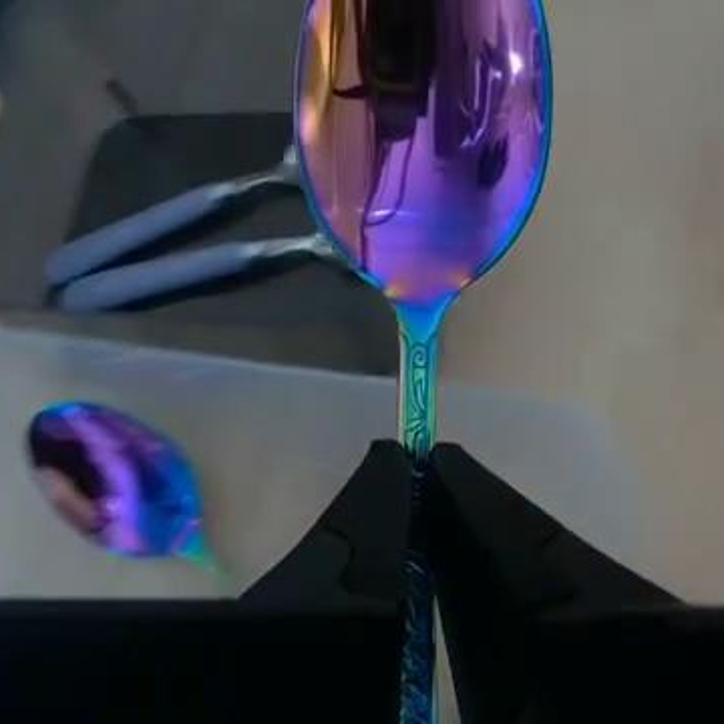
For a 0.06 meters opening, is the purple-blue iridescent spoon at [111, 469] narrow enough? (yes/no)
Yes
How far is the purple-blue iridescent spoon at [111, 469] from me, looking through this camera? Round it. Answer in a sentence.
The estimated depth of the purple-blue iridescent spoon at [111, 469] from the camera is 21 centimeters.
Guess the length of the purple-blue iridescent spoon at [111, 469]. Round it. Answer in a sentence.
Judging from the image, the purple-blue iridescent spoon at [111, 469] is about 7 centimeters long.
